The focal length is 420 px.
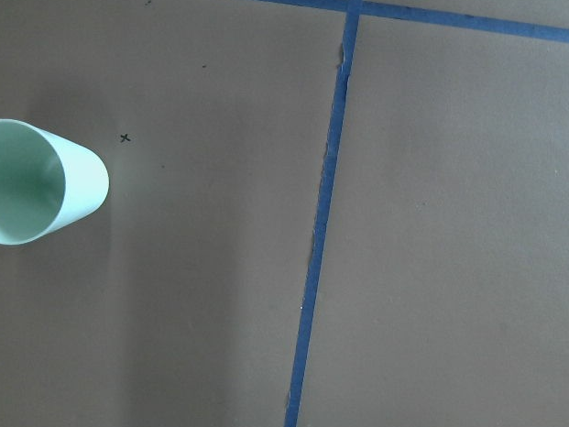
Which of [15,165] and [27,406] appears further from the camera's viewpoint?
[27,406]

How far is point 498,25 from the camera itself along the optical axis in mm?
322

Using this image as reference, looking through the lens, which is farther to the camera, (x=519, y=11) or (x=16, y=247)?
(x=16, y=247)

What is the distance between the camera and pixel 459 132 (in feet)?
1.079

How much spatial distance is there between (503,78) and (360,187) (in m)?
0.137

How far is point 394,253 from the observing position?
1.110 feet

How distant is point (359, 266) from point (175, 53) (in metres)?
0.221

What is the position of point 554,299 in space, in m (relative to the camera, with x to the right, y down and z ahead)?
(0.216, 0.069, 0.338)

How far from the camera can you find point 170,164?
0.336m

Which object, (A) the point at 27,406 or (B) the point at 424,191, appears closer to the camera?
(B) the point at 424,191

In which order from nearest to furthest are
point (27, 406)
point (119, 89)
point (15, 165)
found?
point (15, 165) → point (119, 89) → point (27, 406)

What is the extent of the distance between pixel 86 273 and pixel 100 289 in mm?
17

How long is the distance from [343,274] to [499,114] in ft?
0.569

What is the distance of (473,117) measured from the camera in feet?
1.075

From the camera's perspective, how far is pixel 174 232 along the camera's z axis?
341 mm

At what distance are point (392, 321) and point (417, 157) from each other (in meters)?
0.133

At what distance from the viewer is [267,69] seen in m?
0.328

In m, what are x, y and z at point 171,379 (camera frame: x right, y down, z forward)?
(-0.093, 0.138, 0.351)

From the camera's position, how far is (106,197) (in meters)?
0.340

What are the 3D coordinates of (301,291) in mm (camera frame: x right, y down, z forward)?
(14, 63, 343)

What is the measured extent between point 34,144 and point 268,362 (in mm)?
243

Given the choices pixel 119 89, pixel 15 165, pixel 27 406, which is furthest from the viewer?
pixel 27 406

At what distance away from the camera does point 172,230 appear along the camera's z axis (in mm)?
341
